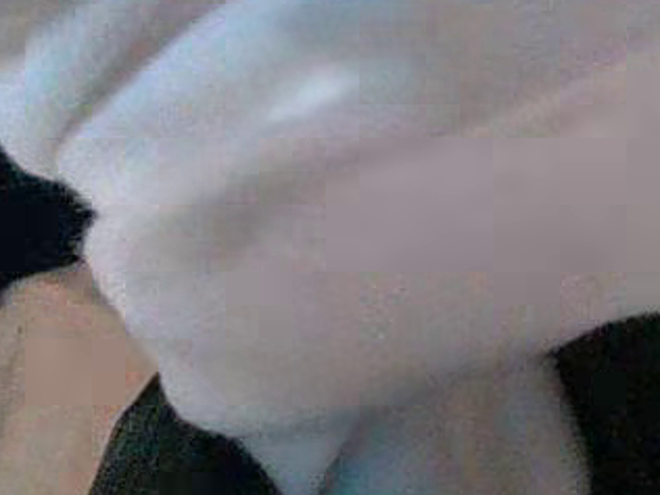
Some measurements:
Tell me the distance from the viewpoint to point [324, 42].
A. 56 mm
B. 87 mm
A
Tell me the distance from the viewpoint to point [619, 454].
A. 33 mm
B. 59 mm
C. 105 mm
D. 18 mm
B
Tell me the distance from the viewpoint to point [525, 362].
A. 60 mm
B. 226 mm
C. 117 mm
A
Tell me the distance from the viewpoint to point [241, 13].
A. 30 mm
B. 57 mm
B
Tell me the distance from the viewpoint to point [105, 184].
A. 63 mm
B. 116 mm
A
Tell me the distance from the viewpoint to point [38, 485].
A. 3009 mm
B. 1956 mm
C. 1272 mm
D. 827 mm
D
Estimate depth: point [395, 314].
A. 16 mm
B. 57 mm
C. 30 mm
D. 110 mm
B
